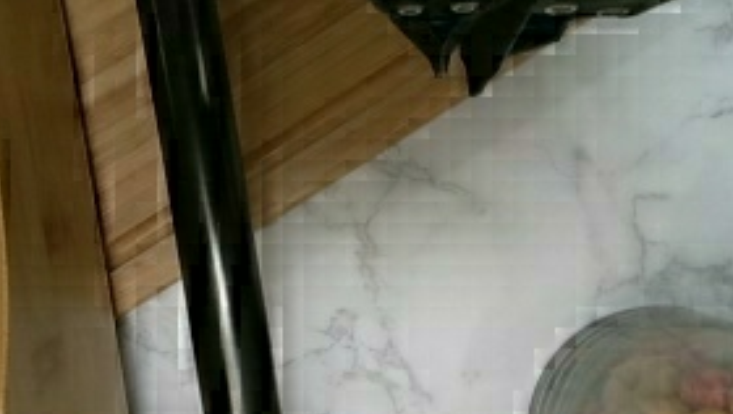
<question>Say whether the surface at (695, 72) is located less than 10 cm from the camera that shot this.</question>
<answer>No.</answer>
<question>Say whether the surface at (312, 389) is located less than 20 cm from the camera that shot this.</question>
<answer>No.</answer>
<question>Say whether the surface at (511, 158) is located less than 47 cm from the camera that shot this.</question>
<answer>Yes.</answer>
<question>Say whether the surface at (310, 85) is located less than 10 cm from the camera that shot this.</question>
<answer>No.</answer>
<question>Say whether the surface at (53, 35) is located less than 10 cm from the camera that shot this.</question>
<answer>No.</answer>
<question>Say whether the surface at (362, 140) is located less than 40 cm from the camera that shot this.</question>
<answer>Yes.</answer>
